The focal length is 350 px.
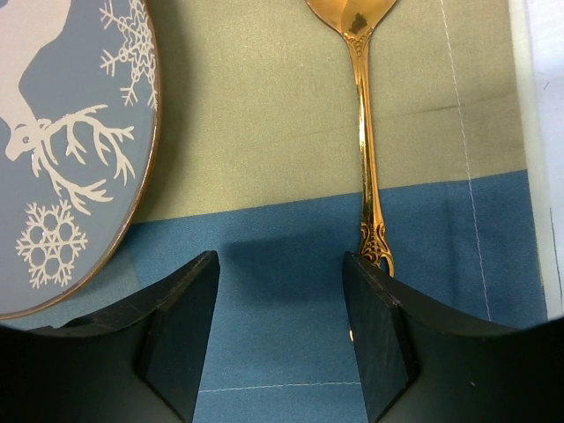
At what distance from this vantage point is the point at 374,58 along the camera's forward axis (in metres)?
0.133

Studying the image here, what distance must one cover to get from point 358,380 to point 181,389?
0.090 m

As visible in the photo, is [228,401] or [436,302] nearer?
[436,302]

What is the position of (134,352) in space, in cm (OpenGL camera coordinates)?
(-2.8, -2.8, -6.7)

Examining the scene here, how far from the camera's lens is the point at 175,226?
0.522 feet

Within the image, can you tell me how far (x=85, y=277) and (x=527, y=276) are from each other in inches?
7.17

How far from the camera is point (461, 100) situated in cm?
13.0

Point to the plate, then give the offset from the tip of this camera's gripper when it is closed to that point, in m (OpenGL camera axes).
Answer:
(62, 150), offset (-0.098, 0.048, -0.006)

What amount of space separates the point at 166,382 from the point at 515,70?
0.503 feet

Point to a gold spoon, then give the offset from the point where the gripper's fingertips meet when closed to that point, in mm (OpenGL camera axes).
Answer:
[364, 132], offset (34, 51, 13)

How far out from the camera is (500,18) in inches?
4.87

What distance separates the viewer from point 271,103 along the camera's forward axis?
0.142m

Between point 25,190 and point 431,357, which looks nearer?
point 431,357

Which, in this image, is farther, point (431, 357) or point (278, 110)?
point (278, 110)

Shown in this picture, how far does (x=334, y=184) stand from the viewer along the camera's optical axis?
143 mm

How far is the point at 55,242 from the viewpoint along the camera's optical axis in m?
0.160

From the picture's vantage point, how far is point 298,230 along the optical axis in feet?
0.490

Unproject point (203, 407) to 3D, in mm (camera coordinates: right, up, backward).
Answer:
(-38, -99, -172)

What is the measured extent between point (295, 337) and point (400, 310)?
8.5 cm
